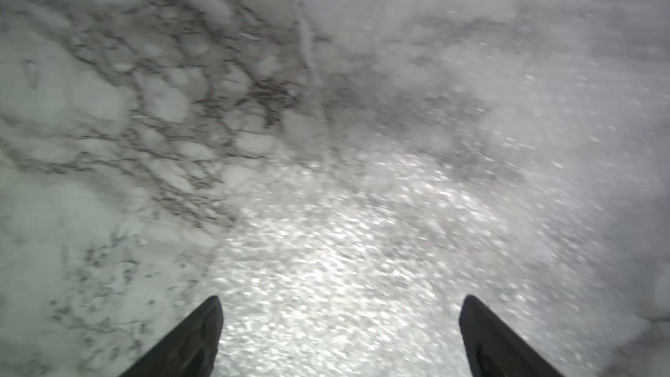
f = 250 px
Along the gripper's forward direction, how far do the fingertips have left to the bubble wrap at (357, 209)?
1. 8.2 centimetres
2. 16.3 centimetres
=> 1
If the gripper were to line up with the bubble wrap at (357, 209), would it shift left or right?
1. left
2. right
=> 2
